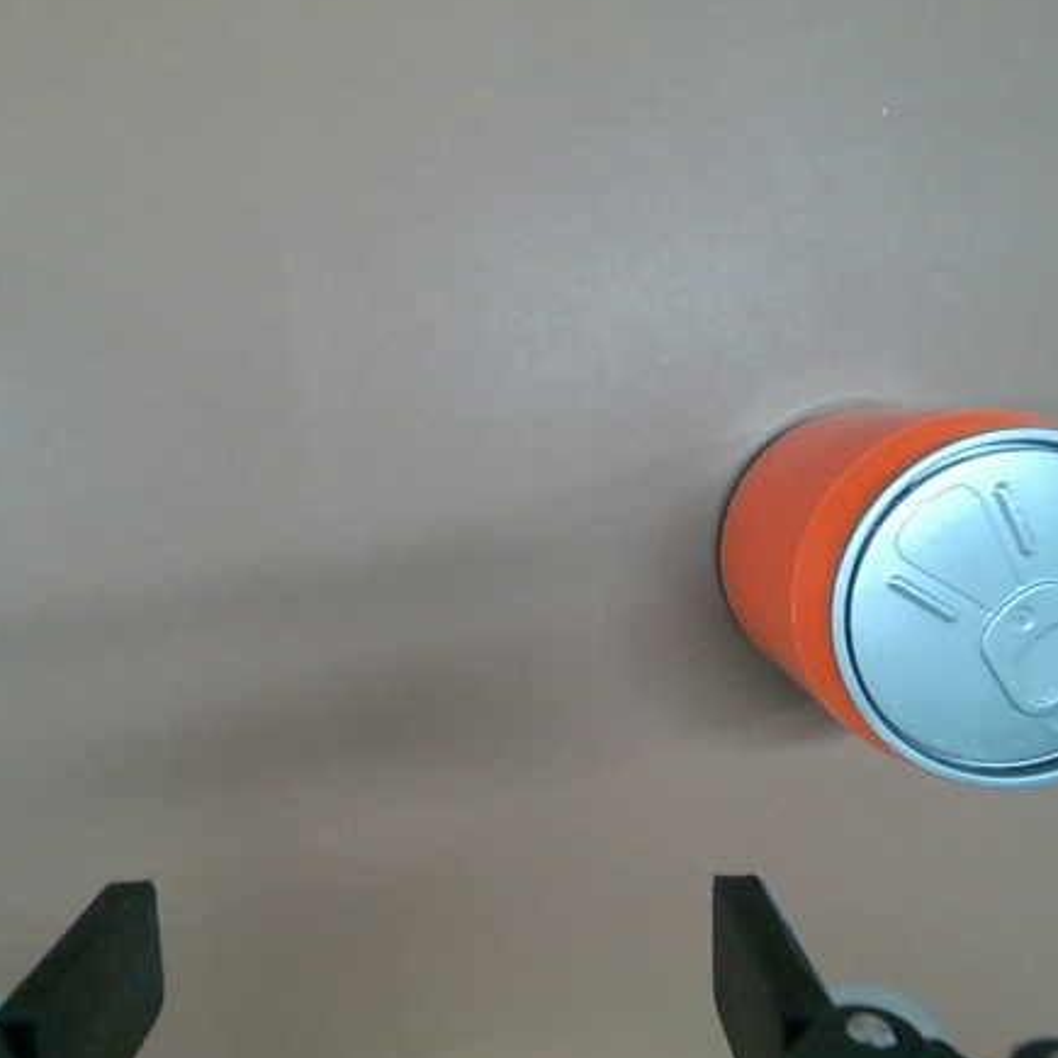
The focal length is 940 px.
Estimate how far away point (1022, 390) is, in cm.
60.8
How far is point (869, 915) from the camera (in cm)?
66.6
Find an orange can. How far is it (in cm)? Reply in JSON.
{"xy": [971, 580], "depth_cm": 42.1}
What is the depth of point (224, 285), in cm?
60.8
